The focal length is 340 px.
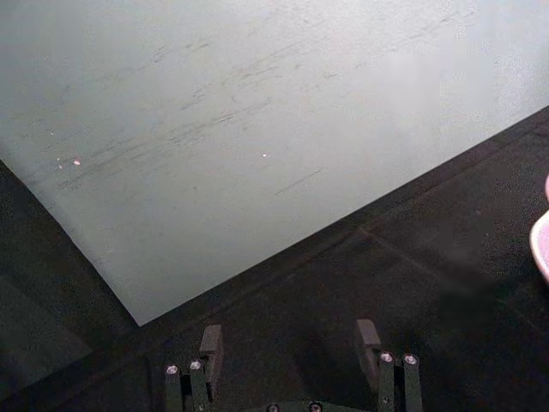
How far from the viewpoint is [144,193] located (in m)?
0.664

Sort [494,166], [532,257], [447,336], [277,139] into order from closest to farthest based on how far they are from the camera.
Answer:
[447,336]
[532,257]
[494,166]
[277,139]

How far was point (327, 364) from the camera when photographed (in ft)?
0.952

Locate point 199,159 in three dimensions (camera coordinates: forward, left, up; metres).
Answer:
(0.679, 0.153, 0.084)

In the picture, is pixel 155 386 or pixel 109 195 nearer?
pixel 155 386

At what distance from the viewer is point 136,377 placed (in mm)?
348

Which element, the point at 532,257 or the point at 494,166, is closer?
the point at 532,257

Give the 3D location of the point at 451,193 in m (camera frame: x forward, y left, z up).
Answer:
(0.416, -0.217, 0.009)

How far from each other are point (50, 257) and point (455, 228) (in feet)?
2.054

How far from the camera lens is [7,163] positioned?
1.882 feet

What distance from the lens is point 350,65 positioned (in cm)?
72.5

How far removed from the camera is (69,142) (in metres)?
0.595

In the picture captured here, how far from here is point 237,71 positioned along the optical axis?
650 mm

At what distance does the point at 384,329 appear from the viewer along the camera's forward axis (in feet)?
0.991

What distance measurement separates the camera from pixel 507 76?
89.2cm

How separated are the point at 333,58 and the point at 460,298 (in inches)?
22.05

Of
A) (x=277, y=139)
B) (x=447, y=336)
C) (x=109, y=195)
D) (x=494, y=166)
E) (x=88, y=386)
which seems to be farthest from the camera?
(x=277, y=139)

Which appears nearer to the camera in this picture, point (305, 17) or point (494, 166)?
point (494, 166)

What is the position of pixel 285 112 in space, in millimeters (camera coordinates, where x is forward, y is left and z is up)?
(707, -19, 186)

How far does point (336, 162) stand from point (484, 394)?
1.952 feet

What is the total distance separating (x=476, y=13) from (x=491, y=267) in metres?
0.748

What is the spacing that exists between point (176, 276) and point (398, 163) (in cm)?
59.9

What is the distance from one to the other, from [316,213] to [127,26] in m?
0.535
